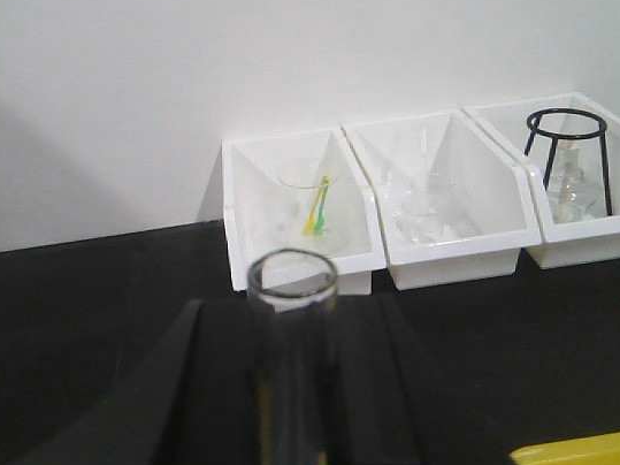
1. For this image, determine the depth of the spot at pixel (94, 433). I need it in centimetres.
7.3 cm
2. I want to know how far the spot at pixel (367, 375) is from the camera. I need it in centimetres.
9.0 cm
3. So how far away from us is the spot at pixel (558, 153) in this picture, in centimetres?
65.5 cm
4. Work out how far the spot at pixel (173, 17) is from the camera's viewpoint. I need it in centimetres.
64.0 cm
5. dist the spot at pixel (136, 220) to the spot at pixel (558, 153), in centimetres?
53.8 cm
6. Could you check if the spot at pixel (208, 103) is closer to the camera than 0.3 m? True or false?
false
